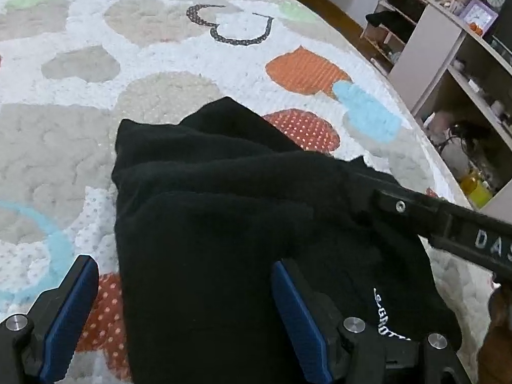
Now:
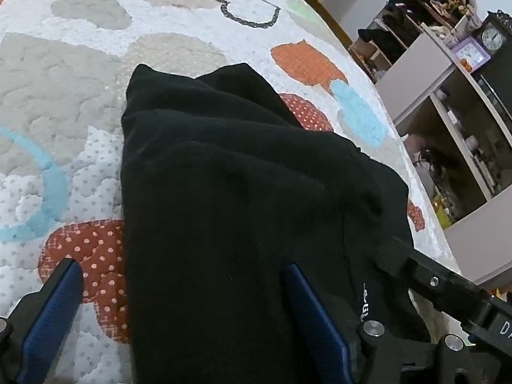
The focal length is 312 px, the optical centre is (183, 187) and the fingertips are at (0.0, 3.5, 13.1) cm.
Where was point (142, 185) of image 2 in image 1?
[128, 241]
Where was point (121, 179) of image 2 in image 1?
[116, 235]
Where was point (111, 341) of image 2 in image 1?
[121, 382]
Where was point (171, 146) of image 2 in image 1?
[149, 203]
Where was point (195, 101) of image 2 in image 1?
[173, 149]
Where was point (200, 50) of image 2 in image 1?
[190, 85]
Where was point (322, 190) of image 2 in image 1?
[309, 213]
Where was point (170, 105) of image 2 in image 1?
[150, 157]
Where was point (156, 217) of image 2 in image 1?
[140, 272]
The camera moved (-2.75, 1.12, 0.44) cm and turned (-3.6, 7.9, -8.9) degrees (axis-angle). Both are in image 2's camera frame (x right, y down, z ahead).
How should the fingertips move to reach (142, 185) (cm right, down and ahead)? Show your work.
Same point in image 1: (128, 241)
Lens distortion: small
With the camera's turn undone = (128, 241) rotated by (3.6, -7.9, 8.9) degrees = (77, 210)
Shift in x = 77 − 142 = -65 px
Pixels from centre = 77 − 183 = -106 px
Depth = (focal length × move right − pixels from centre × move ahead) ÷ shift = (312 × (-2.75) − (-106) × 0.44) ÷ (-65) = (-858 − (-46.64)) ÷ (-65) = -811.36 ÷ (-65) = 12.5 cm
Right of the camera = (x − centre x) × depth ÷ focal length = (142 − 183) × 12.5 ÷ 312 = -1.6 cm
Down from the camera = (y − centre y) × depth ÷ focal length = (185 − 187) × 12.5 ÷ 312 = -0.1 cm
Offset = (right, down, depth) − fingertips = (-1.6, -0.1, 12.5) − (0.0, 3.5, 13.1) = (-1.6, -3.6, -0.6) cm
Between the fingers? no
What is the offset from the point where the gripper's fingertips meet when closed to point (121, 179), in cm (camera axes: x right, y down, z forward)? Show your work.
Same point in image 1: (116, 235)
Lens distortion: small
With the camera's turn undone = (116, 235) rotated by (3.6, -7.9, 8.9) degrees = (65, 202)
Shift in x = 65 − 121 = -56 px
Pixels from centre = 65 − 183 = -118 px
Depth = (focal length × move right − pixels from centre × move ahead) ÷ shift = (312 × (-2.75) − (-118) × 0.44) ÷ (-56) = (-858 − (-51.92)) ÷ (-56) = -806.08 ÷ (-56) = 14.4 cm
Right of the camera = (x − centre x) × depth ÷ focal length = (121 − 183) × 14.4 ÷ 312 = -2.9 cm
Down from the camera = (y − centre y) × depth ÷ focal length = (179 − 187) × 14.4 ÷ 312 = -0.4 cm
Offset = (right, down, depth) − fingertips = (-2.9, -0.4, 14.4) − (0.0, 3.5, 13.1) = (-2.9, -3.9, 1.3) cm
Between the fingers? no
